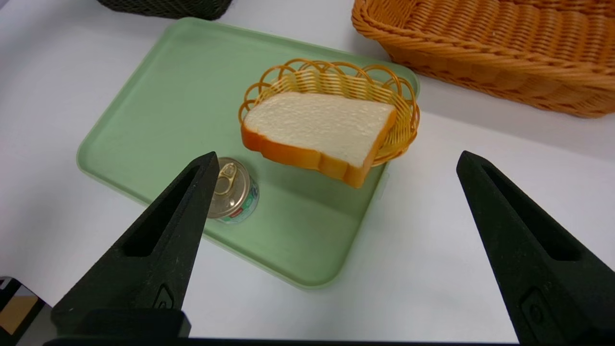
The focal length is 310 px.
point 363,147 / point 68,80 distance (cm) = 49.8
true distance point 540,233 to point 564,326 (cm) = 2.5
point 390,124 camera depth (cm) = 30.2
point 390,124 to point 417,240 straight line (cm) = 11.4
